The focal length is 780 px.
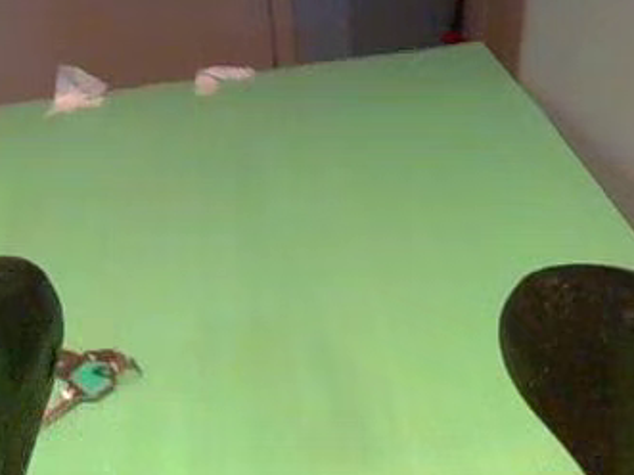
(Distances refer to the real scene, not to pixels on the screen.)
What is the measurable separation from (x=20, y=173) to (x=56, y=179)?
3.4cm

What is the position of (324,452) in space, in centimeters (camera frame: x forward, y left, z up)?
(32.3, -0.3, -9.0)

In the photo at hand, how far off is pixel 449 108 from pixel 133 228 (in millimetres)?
260

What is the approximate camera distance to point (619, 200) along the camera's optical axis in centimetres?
50.4

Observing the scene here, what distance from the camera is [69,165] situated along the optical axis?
0.56 m

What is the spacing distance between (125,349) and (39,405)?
0.30 metres

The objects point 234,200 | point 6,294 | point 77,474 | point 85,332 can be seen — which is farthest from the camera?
point 234,200

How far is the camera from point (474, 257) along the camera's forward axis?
0.43 metres

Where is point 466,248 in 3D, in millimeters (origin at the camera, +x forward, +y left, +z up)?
(438, -81, -6)

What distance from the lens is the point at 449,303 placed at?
15.69 inches

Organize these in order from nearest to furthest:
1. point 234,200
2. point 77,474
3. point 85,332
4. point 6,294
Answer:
point 6,294 → point 77,474 → point 85,332 → point 234,200

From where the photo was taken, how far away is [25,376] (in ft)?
0.28

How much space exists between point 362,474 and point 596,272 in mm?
238

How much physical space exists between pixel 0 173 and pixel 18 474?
52.3 cm

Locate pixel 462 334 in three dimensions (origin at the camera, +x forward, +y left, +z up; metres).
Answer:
(0.378, -0.068, -0.046)

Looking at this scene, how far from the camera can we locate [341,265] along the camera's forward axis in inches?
16.94

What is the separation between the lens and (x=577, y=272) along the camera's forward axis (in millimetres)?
95

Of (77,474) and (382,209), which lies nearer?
(77,474)

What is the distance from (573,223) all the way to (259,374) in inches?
8.17

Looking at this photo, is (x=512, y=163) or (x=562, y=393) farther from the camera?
(x=512, y=163)

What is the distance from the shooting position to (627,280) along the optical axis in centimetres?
8.9

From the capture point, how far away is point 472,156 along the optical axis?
1.730 ft

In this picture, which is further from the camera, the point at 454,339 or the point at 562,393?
the point at 454,339
